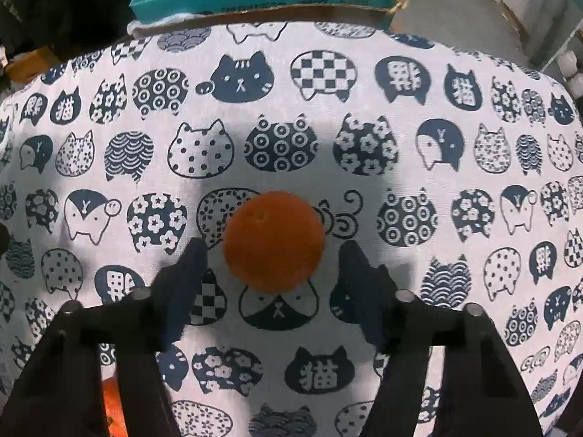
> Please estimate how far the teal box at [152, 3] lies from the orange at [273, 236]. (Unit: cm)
I get 30.1 centimeters.
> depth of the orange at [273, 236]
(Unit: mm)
101 millimeters.
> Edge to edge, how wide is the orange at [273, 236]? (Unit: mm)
Roughly 42 millimeters.
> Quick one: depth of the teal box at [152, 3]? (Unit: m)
Around 0.230 meters.
